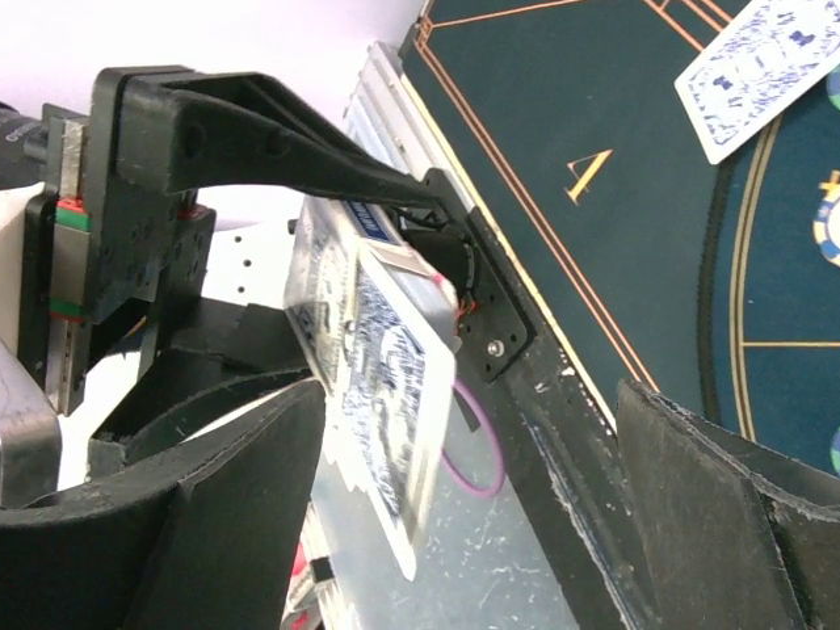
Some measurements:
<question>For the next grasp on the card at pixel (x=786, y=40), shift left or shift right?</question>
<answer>right</answer>
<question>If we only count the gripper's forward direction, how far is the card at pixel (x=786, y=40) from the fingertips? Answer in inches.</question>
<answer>~8.1in</answer>
